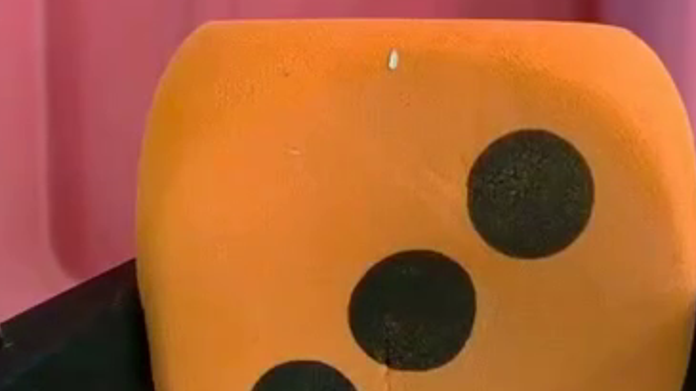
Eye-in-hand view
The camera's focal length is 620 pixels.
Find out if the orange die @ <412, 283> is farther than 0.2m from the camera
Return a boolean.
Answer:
False
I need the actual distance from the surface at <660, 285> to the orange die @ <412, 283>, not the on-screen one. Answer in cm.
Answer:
Looks like 3.3cm.
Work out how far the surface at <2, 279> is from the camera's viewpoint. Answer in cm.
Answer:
Somewhere near 20.3cm.
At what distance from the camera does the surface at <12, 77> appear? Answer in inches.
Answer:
Estimated at 7.7in.
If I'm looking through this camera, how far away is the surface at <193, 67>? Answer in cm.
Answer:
The surface at <193, 67> sits about 7.9cm away.
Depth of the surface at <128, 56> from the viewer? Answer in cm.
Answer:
Depth: 19.6cm.
